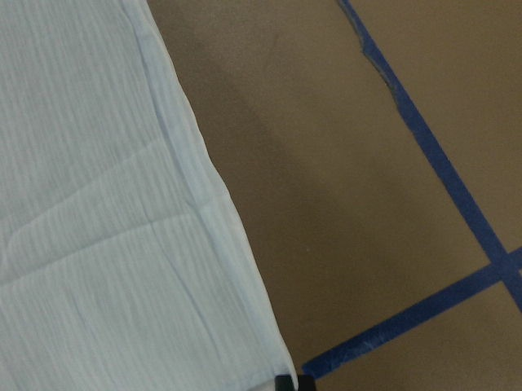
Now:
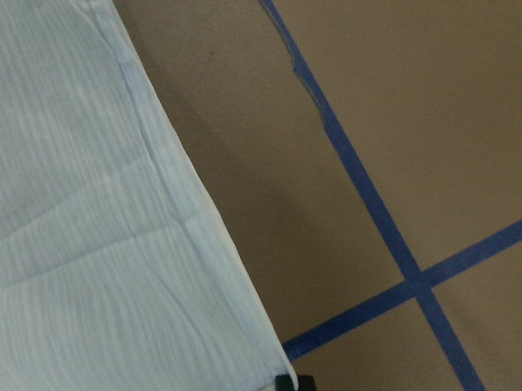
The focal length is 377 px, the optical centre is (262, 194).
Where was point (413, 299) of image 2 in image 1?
[501, 283]
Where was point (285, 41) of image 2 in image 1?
[352, 21]
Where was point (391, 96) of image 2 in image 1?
[466, 73]
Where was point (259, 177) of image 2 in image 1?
[332, 161]
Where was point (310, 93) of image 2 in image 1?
[380, 73]
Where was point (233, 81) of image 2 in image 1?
[299, 64]
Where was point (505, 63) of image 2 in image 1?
out of view
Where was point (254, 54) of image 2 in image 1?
[320, 35]
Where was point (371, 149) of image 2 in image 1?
[448, 128]
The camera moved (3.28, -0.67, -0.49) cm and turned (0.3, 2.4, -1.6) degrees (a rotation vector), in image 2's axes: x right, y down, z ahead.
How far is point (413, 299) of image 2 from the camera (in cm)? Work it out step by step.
Same point in image 1: (501, 283)
Lens distortion: small
Corrected for the turn = (501, 283) rotated by (-0.3, -2.4, 1.6) degrees = (477, 289)
Disparity in x = 477 - 413 = 64 px
Pixels from centre = 477 - 262 = 215 px
Depth = (focal length × move right - pixels from centre × move ahead) / disparity = (377 × 3.28 - 215 × (-0.49)) / 64 = (1236.56 - (-105.35)) / 64 = 1341.91 / 64 = 21.0 cm
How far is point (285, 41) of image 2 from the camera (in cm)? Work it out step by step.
Same point in image 1: (352, 21)
Lens distortion: small
Corrected for the turn = (352, 21) rotated by (-0.3, -2.4, 1.6) degrees = (340, 27)
Disparity in x = 340 - 285 = 55 px
Pixels from centre = 340 - 262 = 78 px
Depth = (focal length × move right - pixels from centre × move ahead) / disparity = (377 × 3.28 - 78 × (-0.49)) / 55 = (1236.56 - (-38.22)) / 55 = 1274.78 / 55 = 23.2 cm
